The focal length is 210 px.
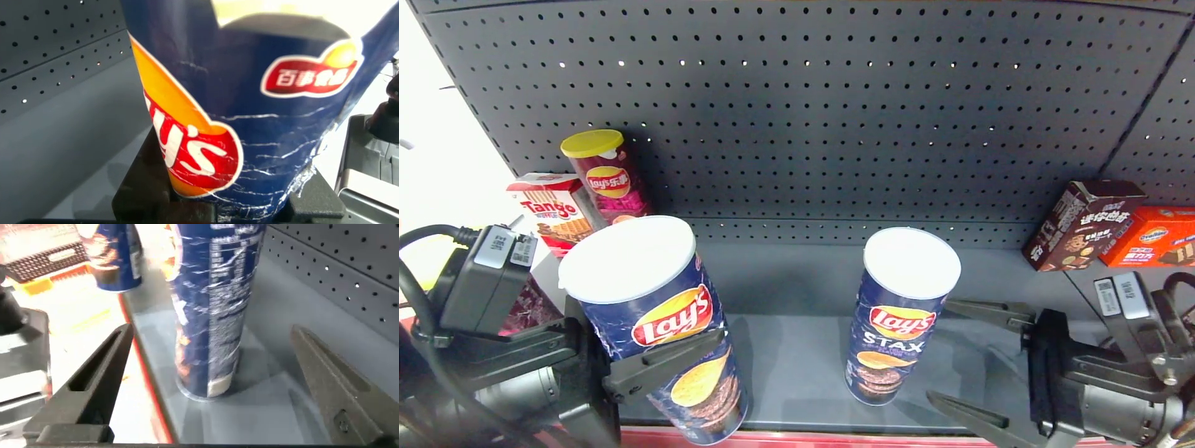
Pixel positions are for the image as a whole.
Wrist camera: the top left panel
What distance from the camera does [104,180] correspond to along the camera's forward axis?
23.5 cm

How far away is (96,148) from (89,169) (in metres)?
0.030

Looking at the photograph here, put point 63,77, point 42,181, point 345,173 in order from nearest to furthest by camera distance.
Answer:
point 42,181 < point 63,77 < point 345,173

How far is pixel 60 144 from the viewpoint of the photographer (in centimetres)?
25.6

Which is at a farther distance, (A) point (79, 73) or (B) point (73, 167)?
(A) point (79, 73)

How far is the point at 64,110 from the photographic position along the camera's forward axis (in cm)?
29.4

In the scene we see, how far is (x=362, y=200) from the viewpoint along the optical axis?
1.187ft

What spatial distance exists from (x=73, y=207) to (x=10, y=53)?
0.197m

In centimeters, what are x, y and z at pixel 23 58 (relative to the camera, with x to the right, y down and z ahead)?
(-22.1, -6.7, 26.1)

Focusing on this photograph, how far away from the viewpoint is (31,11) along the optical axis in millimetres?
248

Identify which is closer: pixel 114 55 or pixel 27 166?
pixel 27 166

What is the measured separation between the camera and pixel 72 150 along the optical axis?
25.3cm

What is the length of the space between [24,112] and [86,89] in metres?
0.086

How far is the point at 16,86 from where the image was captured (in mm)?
268

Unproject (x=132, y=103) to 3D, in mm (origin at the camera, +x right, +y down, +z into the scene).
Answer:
(-104, -14, 328)

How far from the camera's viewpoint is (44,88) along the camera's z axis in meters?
0.295

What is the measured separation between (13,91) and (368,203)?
22.17 inches
